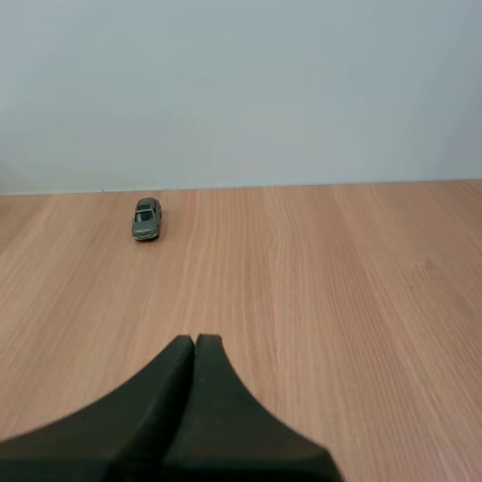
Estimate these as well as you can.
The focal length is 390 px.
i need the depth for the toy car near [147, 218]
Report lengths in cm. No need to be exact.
40
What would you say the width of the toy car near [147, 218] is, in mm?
29
